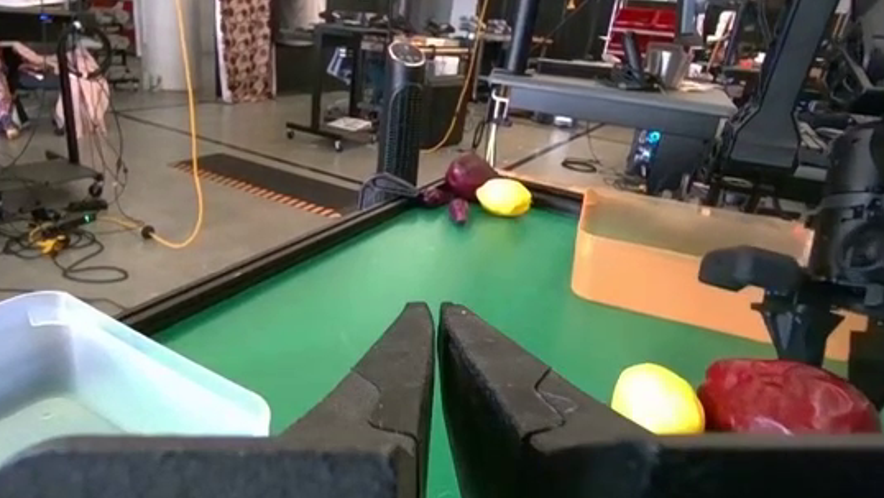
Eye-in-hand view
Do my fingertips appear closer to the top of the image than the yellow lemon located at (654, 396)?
Yes
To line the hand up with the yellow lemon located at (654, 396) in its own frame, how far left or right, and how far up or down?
Right by 14.6 cm; down by 14.1 cm
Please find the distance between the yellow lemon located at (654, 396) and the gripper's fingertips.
Around 26.0 cm
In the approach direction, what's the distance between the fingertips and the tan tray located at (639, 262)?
Around 36.1 cm
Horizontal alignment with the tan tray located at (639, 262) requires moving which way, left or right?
Right
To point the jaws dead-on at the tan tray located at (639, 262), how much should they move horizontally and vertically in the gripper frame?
Right by 22.5 cm; down by 14.0 cm
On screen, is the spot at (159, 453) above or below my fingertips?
Below
